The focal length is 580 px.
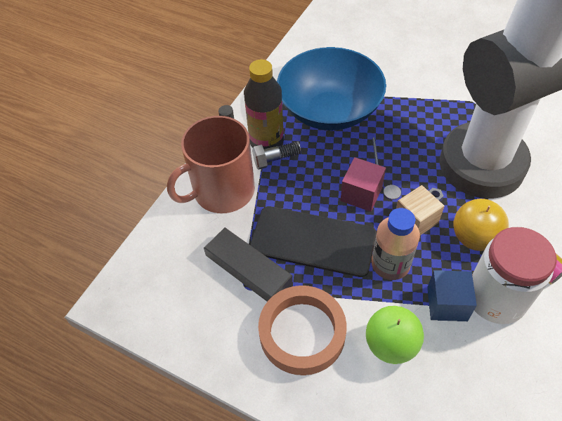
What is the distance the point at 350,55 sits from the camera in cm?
90.4

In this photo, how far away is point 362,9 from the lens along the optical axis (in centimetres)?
104.2

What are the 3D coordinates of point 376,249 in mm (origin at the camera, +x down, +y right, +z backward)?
(47, 116, -703)

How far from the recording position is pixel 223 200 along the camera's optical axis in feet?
2.536

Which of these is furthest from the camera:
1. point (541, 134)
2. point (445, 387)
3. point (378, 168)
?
point (541, 134)

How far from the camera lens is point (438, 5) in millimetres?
1042

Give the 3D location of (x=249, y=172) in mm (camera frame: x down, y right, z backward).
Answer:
(-50, -42, -770)

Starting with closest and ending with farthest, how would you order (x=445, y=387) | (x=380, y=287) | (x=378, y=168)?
(x=445, y=387) → (x=380, y=287) → (x=378, y=168)

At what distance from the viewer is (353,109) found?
89.5 centimetres

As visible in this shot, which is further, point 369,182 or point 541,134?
point 541,134

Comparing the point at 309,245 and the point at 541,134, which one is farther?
the point at 541,134

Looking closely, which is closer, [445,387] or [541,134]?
[445,387]

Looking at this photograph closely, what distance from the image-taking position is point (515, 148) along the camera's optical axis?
759mm

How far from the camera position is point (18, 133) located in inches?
75.35

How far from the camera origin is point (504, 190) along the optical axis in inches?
30.75

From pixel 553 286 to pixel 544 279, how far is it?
0.419ft

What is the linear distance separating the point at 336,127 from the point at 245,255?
0.773ft

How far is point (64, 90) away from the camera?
79.71 inches

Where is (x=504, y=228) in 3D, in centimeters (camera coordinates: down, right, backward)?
(2.2, 27.4, -71.1)

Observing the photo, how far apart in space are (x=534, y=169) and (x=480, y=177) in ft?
0.347

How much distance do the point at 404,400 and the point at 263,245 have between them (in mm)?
256

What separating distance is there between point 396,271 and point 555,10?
33.3 cm

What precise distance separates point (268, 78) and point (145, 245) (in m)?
0.274
